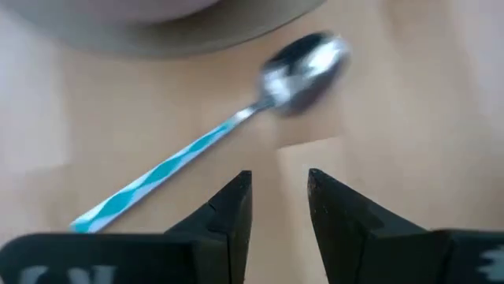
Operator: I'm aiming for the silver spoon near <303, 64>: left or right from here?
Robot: Right.
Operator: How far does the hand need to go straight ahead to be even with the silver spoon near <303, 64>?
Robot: 72 mm.
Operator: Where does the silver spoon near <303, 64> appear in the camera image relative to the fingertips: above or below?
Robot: Above.
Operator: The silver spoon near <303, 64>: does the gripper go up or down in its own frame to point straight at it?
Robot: Up.
